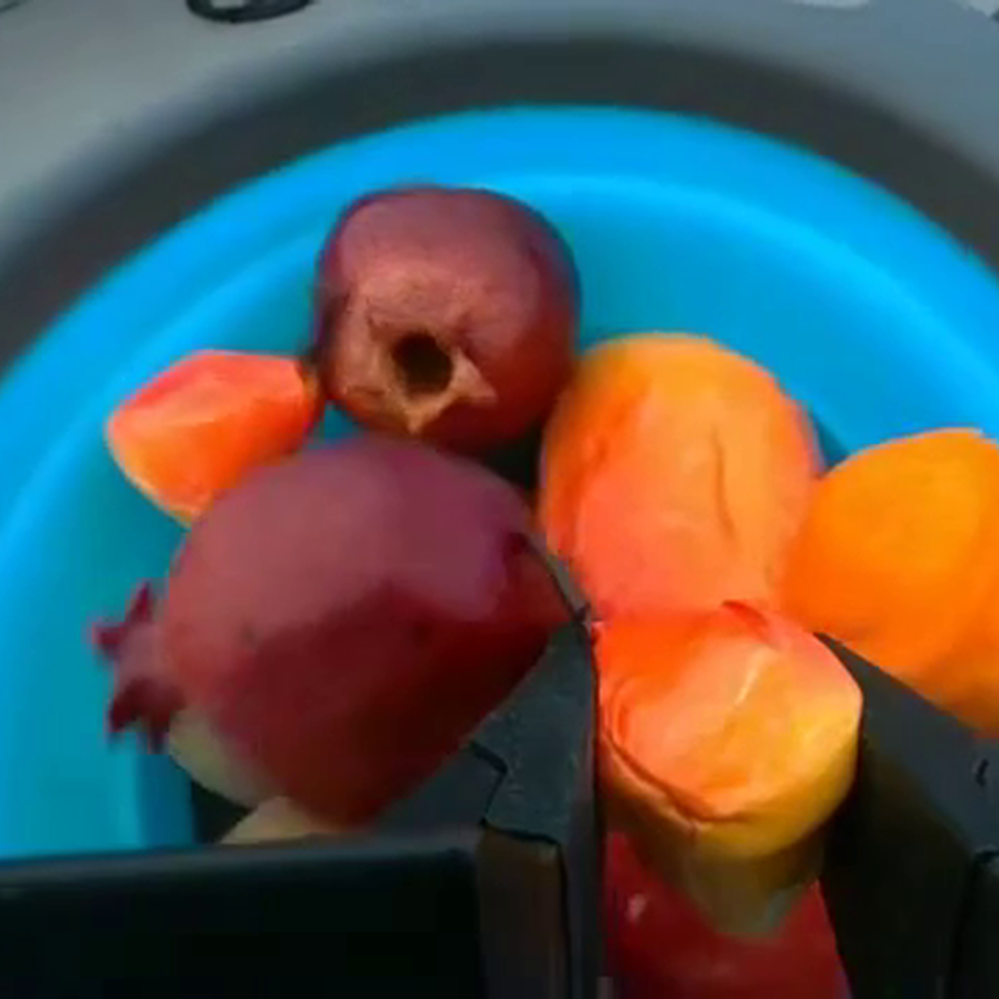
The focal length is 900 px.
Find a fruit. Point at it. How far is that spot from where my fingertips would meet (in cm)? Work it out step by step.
Where the fingertips would meet: at (703, 666), depth ≈ 11.0 cm
Fruit: at (450, 292), depth ≈ 13.5 cm
Ahead = object depth − fingertip depth = 13.5 − 11.0 = 2.5 cm
Right of the fingertips ≈ -3.6 cm
Down from the fingertips ≈ -5.2 cm
Straight-line distance = √(ahead² + right² + down²) = √(2.5² + (-3.6)² + (-5.2)²) = 6.8 cm
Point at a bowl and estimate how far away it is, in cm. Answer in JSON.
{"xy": [820, 195], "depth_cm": 15.0}
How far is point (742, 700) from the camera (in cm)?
8.2
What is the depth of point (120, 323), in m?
0.151
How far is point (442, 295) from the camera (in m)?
0.134
